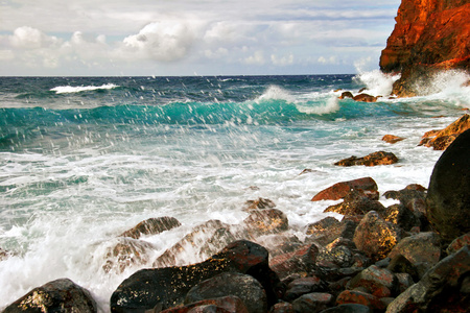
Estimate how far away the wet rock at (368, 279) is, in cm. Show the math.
Edge pixels: (354, 276), (397, 289)
Physical size ≈ 32.8 cm
Size in pixels = √((397 − 354)² + (289 − 276)²) = 45 px
Focal length ≈ 360 px
Distance from the camera = focal length × physical size / size in pixels = 360 × 32.8 / 45 = 262.4 cm
